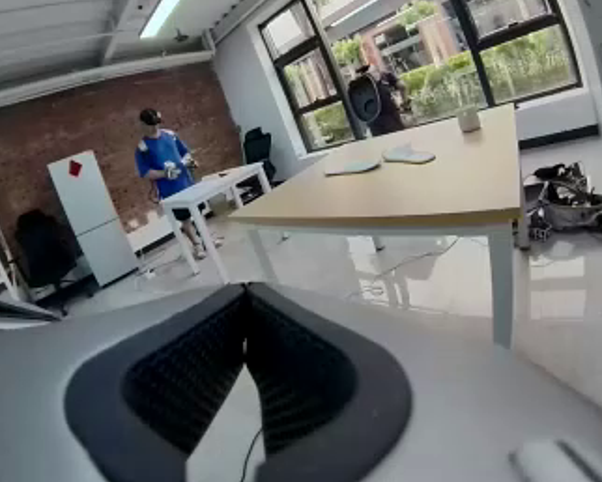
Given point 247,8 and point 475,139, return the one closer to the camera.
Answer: point 475,139
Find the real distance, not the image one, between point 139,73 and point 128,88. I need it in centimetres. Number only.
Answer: 30
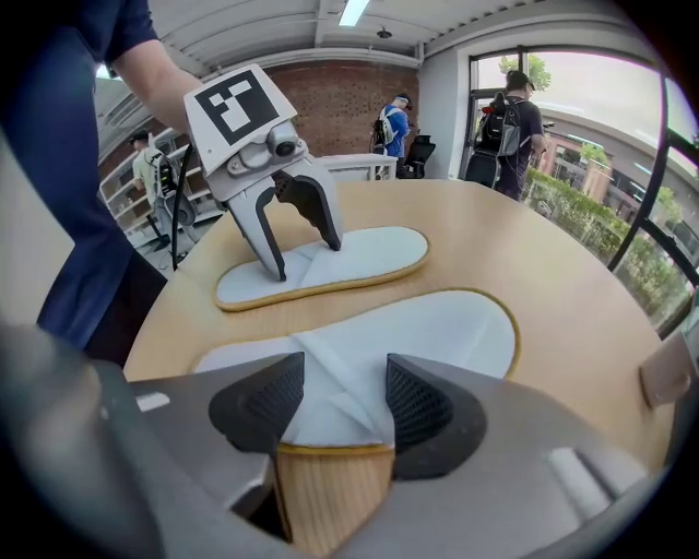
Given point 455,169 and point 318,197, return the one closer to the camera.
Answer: point 318,197
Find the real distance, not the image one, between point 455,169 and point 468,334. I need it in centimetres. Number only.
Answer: 324
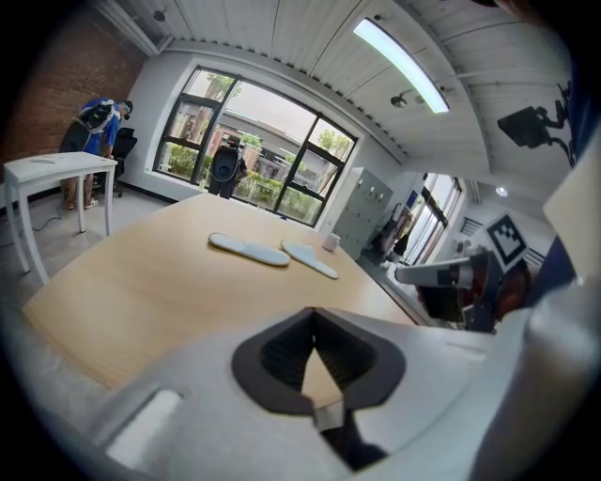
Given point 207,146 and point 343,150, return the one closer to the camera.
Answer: point 207,146
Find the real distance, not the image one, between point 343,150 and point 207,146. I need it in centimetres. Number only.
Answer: 255
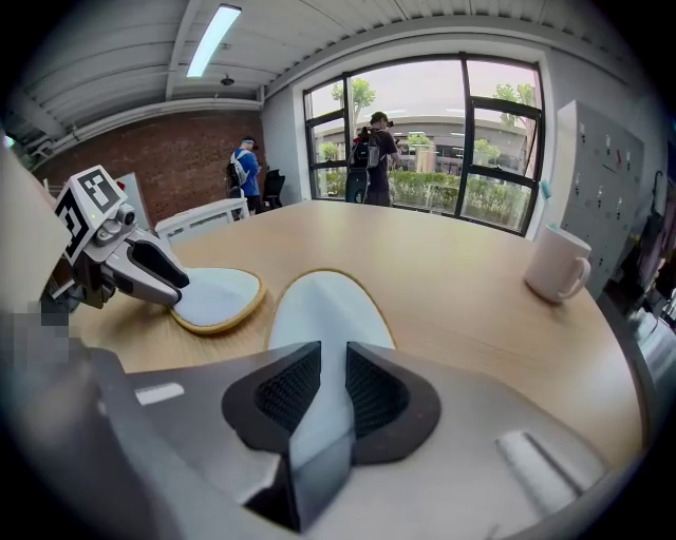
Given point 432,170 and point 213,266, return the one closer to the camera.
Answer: point 213,266
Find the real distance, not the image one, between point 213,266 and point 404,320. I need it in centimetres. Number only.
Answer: 30
